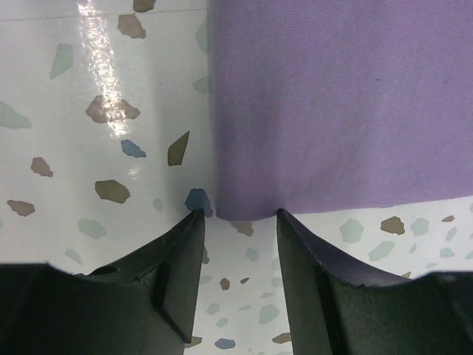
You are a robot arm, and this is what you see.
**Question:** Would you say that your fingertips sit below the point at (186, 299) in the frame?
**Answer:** No

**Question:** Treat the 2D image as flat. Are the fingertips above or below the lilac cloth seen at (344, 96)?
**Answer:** Below

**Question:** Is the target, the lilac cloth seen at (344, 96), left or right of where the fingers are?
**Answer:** Right

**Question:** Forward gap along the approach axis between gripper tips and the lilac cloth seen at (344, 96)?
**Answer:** 0.034 meters

